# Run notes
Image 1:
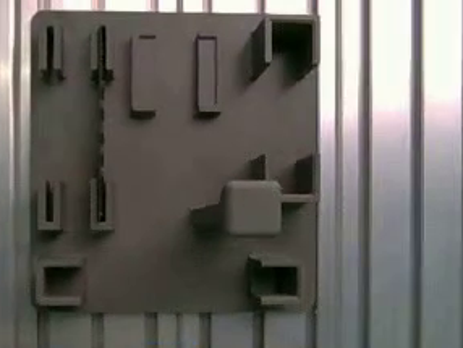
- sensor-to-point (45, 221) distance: 42.5 centimeters
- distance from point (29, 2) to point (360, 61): 24.7 centimeters
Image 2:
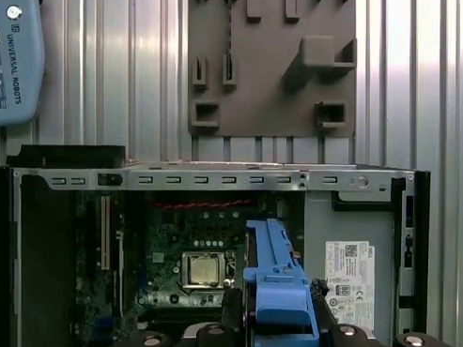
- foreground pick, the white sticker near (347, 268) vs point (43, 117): the white sticker near (347, 268)
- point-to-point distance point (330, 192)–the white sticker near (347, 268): 6.7 centimeters
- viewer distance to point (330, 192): 31.0 centimeters
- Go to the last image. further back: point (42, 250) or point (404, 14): point (404, 14)
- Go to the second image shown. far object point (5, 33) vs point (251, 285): point (5, 33)
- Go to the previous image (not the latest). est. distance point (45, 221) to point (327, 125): 21.9 centimeters
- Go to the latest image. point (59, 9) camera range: 45.9 centimeters
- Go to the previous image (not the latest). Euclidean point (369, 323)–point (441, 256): 7.4 centimeters
